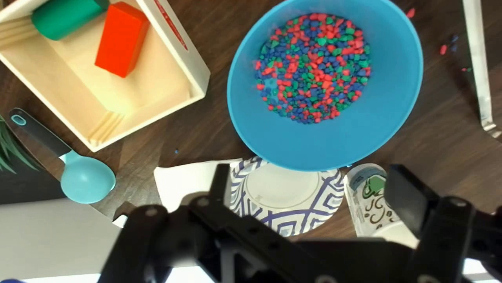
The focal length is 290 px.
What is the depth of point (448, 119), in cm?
35.8
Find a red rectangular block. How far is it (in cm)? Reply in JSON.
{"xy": [126, 22], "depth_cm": 25.3}
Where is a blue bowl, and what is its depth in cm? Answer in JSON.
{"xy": [321, 146], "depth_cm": 32.1}
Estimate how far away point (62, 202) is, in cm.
105.7
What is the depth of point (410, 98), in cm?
26.7
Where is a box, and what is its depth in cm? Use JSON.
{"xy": [105, 105], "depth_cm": 32.4}
